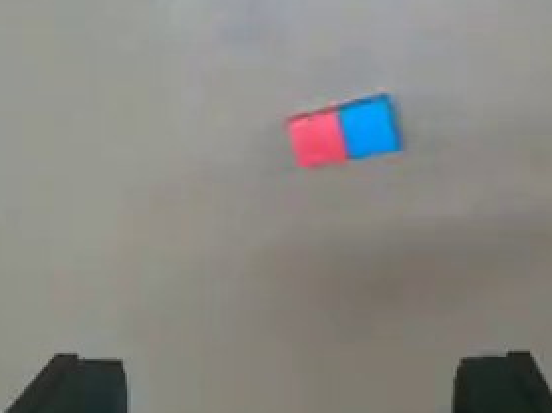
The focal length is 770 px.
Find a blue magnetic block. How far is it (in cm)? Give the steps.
Pixel: (368, 120)
Edges: (362, 100), (376, 154)
Size in pixels = √((376 - 362)² + (154 - 100)²) = 56 px
Actual size ≈ 3.8 cm
Depth = focal length × actual size / size in pixels = 770 × 3.8 / 56 = 52.2 cm
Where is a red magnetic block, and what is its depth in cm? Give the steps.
Pixel: (314, 134)
Edges: (312, 115), (322, 163)
Size in pixels = √((322 - 312)² + (163 - 115)²) = 49 px
Actual size ≈ 3.4 cm
Depth = focal length × actual size / size in pixels = 770 × 3.4 / 49 = 53.4 cm
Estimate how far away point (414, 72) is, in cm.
54.9
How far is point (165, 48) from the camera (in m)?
0.556
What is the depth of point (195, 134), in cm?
56.4
